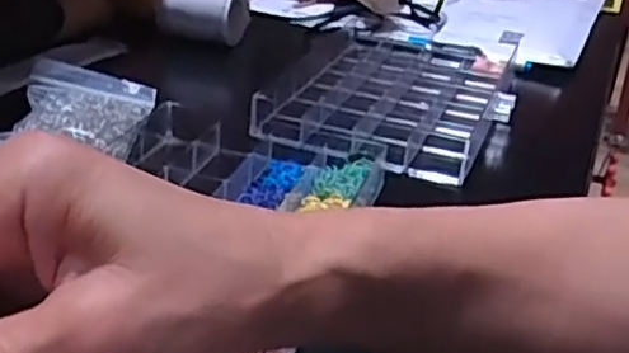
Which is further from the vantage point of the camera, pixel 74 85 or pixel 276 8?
pixel 276 8

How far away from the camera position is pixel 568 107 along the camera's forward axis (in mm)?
634

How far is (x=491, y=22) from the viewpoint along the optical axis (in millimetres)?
679

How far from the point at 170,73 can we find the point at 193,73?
0.063 feet

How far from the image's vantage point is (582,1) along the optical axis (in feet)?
2.50

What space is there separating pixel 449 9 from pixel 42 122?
0.40 meters

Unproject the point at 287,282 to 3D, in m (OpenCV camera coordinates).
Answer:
(-0.008, 0.030, 0.226)

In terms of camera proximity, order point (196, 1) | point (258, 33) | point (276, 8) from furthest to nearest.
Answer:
1. point (276, 8)
2. point (258, 33)
3. point (196, 1)

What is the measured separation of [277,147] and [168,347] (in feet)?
0.92

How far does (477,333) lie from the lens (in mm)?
286

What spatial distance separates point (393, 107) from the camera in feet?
1.83

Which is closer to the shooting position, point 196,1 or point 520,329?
point 520,329

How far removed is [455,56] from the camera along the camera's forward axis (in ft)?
2.05

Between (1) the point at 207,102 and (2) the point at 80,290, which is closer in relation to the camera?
(2) the point at 80,290

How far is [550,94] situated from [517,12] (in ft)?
0.40

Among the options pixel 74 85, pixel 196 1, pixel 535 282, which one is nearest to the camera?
pixel 535 282

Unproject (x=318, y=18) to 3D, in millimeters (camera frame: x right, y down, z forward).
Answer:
(3, -145, 715)

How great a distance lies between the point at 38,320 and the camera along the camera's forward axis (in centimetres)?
20.1

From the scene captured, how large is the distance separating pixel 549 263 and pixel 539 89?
1.201ft

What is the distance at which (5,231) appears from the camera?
20.6 centimetres

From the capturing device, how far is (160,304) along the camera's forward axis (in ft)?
0.67

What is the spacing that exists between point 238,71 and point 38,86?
0.18 m

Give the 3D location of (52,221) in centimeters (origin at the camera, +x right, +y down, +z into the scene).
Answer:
(-6.9, 1.2, 20.6)
